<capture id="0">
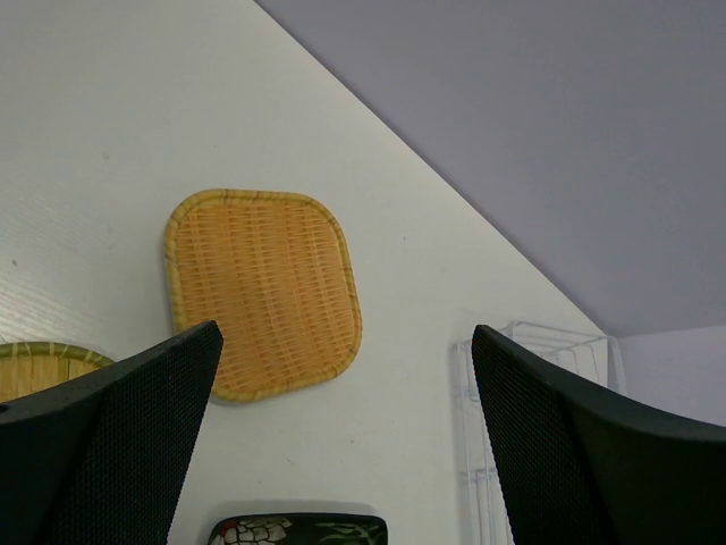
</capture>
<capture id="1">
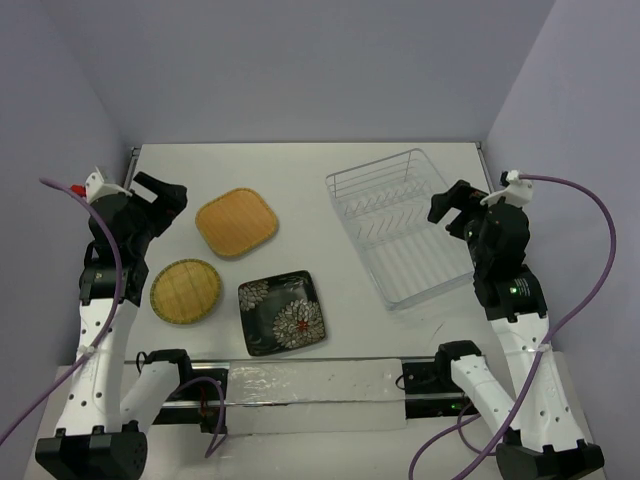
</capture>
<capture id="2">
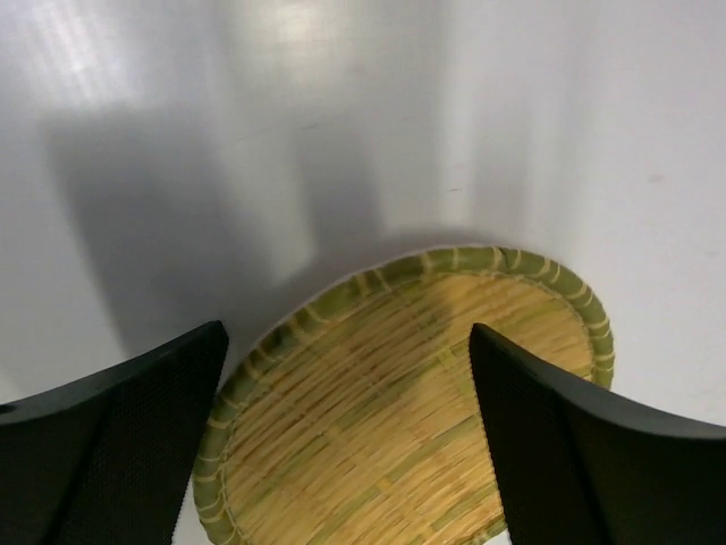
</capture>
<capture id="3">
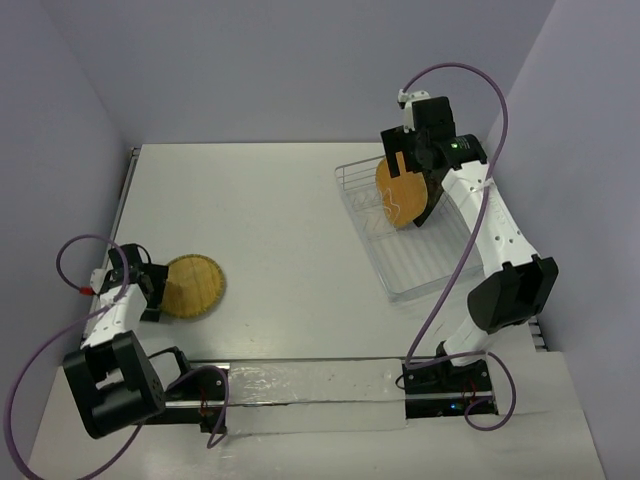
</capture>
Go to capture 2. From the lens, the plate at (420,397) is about 0.172 m away.
